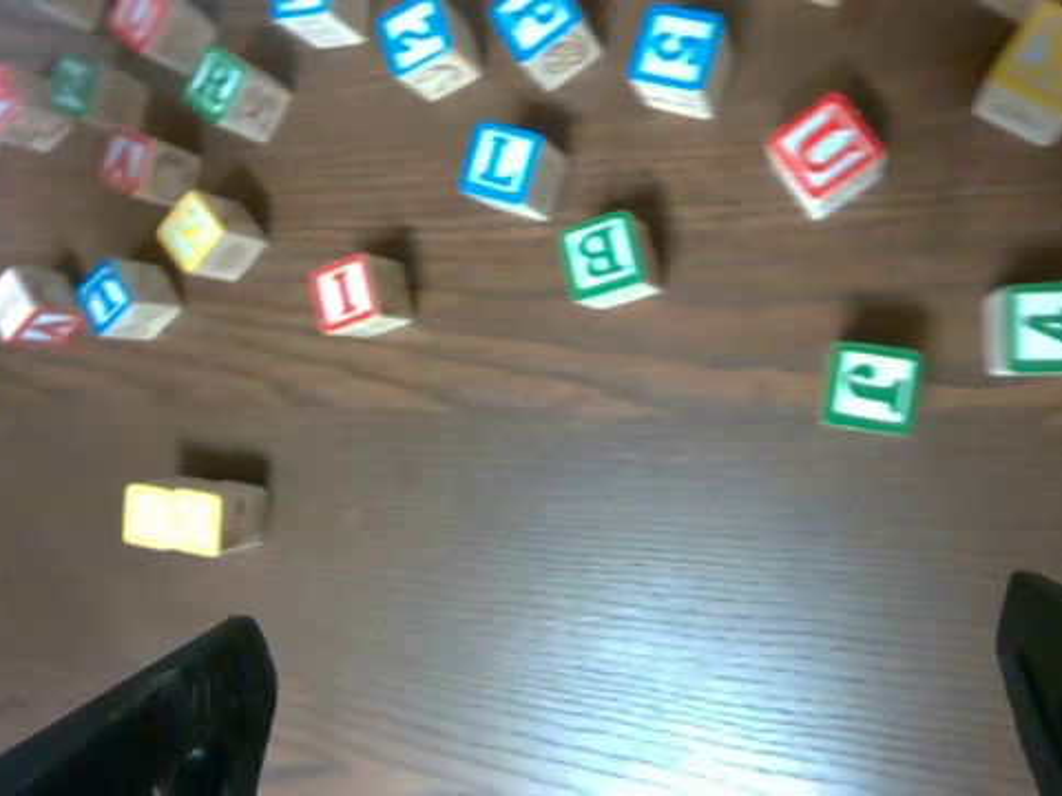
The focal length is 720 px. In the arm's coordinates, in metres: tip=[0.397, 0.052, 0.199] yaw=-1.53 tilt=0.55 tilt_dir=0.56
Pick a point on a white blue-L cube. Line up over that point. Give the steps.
White blue-L cube: at (127, 299)
Spot straight below the gripper: (761, 502)
Error right in the picture ~ -0.309 m
Error up in the picture ~ 0.092 m
Picture right, in the arm's axes = (cos(yaw), sin(yaw)) = (cos(-1.53), sin(-1.53)) = (0.041, -0.999)
Picture up, in the arm's axes = (-sin(yaw), cos(yaw)) = (0.999, 0.041)
Move = error right * picture right + error up * picture up = -0.309 * (0.041, -0.999) + 0.092 * (0.999, 0.041) = (0.079, 0.312) m
New position = tip + move = (0.397, 0.052) + (0.079, 0.312) = (0.476, 0.364) m
Length of the move = sqrt(0.079**2 + 0.312**2) = 0.322 m
Lined up before the move (within 0.02 m)? 0.322 >= 0.02, so no
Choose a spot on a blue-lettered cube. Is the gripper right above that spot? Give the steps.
Blue-lettered cube: at (678, 69)
Spot straight below the gripper: (761, 502)
Error right in the picture ~ -0.027 m
Error up in the picture ~ 0.166 m
Picture right, in the arm's axes = (cos(yaw), sin(yaw)) = (cos(-1.53), sin(-1.53)) = (0.041, -0.999)
Picture up, in the arm's axes = (-sin(yaw), cos(yaw)) = (0.999, 0.041)
Move = error right * picture right + error up * picture up = -0.027 * (0.041, -0.999) + 0.166 * (0.999, 0.041) = (0.165, 0.034) m
New position = tip + move = (0.397, 0.052) + (0.165, 0.034) = (0.562, 0.086) m
Length of the move = sqrt(0.165**2 + 0.034**2) = 0.168 m
Lined up (within 0.02 m)? 0.168 >= 0.02, so no
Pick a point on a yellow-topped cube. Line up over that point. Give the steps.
Yellow-topped cube: at (1056, 63)
Spot straight below the gripper: (761, 502)
Error right in the picture ~ 0.099 m
Error up in the picture ~ 0.151 m
Picture right, in the arm's axes = (cos(yaw), sin(yaw)) = (cos(-1.53), sin(-1.53)) = (0.041, -0.999)
Picture up, in the arm's axes = (-sin(yaw), cos(yaw)) = (0.999, 0.041)
Move = error right * picture right + error up * picture up = 0.099 * (0.041, -0.999) + 0.151 * (0.999, 0.041) = (0.155, -0.093) m
New position = tip + move = (0.397, 0.052) + (0.155, -0.093) = (0.552, -0.041) m
Length of the move = sqrt(0.155**2 + (-0.093)**2) = 0.181 m
Lined up before the move (within 0.02 m)? 0.181 >= 0.02, so no
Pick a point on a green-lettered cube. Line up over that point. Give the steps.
Green-lettered cube: at (875, 372)
Spot straight below the gripper: (761, 502)
Error right in the picture ~ 0.042 m
Error up in the picture ~ 0.050 m
Picture right, in the arm's axes = (cos(yaw), sin(yaw)) = (cos(-1.53), sin(-1.53)) = (0.041, -0.999)
Picture up, in the arm's axes = (-sin(yaw), cos(yaw)) = (0.999, 0.041)
Move = error right * picture right + error up * picture up = 0.042 * (0.041, -0.999) + 0.050 * (0.999, 0.041) = (0.052, -0.040) m
New position = tip + move = (0.397, 0.052) + (0.052, -0.040) = (0.449, 0.012) m
Length of the move = sqrt(0.052**2 + (-0.040)**2) = 0.066 m
Lined up before the move (within 0.02 m)? 0.066 >= 0.02, so no
